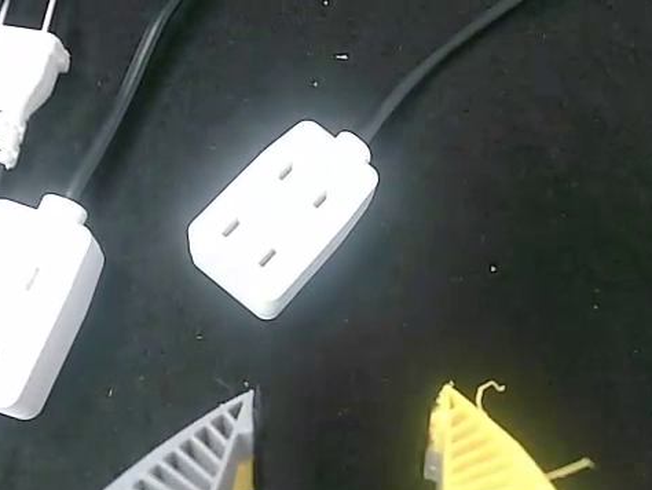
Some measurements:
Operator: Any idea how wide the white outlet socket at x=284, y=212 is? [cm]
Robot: The real width of the white outlet socket at x=284, y=212 is roughly 3.1 centimeters.
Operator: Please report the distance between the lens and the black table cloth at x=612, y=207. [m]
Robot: The distance between the lens and the black table cloth at x=612, y=207 is 0.193 meters.
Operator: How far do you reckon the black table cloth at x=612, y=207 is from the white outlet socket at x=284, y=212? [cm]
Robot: A straight line from the black table cloth at x=612, y=207 to the white outlet socket at x=284, y=212 would be 10.5 centimeters long.
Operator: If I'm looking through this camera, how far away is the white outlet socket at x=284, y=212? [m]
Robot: Seen from the camera, the white outlet socket at x=284, y=212 lies at a depth of 0.160 meters.
